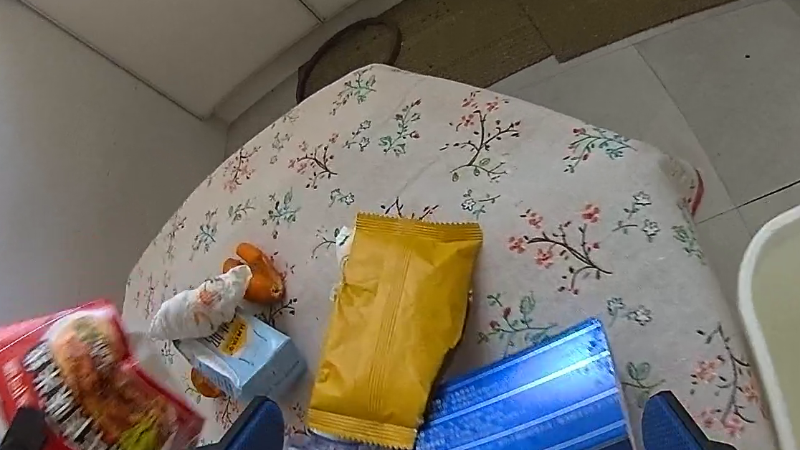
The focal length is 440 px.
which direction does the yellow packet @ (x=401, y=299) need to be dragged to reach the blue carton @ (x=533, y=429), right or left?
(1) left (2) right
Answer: (2)
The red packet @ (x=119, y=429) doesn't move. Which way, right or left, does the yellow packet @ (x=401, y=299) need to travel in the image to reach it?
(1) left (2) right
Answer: (1)
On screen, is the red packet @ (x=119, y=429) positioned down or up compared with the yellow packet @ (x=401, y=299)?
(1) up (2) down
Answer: (2)
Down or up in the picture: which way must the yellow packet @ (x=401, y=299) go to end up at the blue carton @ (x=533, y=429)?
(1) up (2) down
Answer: (2)
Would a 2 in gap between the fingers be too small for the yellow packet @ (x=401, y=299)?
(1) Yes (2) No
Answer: (1)
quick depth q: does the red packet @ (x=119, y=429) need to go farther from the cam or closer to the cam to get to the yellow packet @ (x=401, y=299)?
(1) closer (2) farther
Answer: (2)
